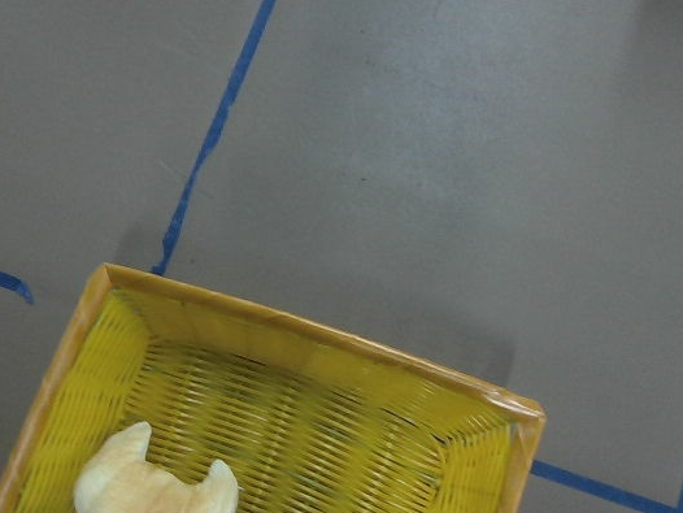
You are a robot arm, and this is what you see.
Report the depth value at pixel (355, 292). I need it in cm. 43.5cm
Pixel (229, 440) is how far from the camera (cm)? 40.4cm
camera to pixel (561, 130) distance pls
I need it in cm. 46.4cm
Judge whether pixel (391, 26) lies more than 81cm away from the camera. No
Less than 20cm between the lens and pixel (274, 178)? No
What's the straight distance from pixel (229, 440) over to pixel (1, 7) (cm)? 37.1cm
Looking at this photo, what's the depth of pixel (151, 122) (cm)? 44.7cm
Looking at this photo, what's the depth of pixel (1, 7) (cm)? 45.5cm
